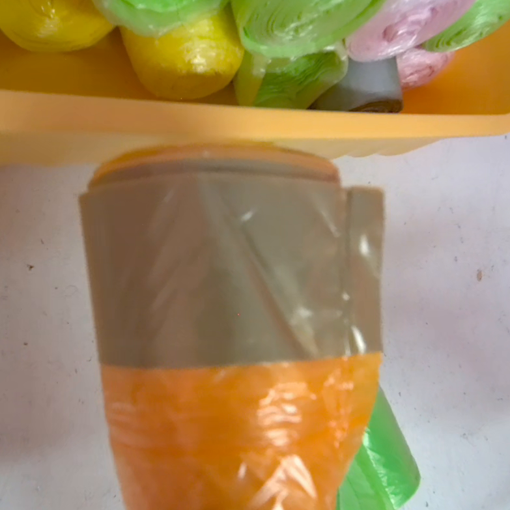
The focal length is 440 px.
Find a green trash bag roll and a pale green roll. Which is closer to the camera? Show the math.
Green trash bag roll: at (299, 6), depth ≈ 13.6 cm
Pale green roll: at (273, 82), depth ≈ 18.7 cm
Compare the depths: 13.6 < 18.7
Answer: green trash bag roll
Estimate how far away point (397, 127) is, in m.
0.16
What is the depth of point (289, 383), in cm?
6.2
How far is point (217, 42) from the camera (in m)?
0.15
